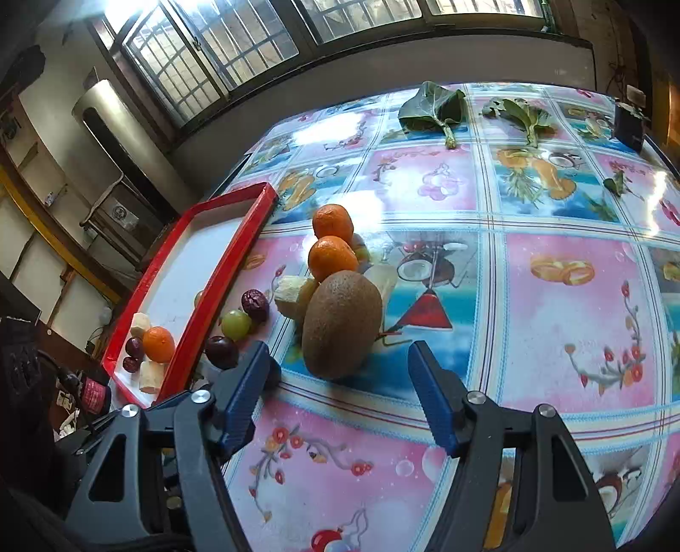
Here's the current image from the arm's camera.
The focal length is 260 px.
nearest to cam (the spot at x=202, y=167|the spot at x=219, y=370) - the spot at x=219, y=370
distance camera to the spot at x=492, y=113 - 25.8cm
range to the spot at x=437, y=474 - 9.6cm
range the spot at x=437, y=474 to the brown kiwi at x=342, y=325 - 9.3cm
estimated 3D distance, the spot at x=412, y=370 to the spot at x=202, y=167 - 197.0cm
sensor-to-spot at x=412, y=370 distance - 10.6cm
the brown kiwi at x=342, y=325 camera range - 12.7cm
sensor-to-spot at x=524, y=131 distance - 21.8cm
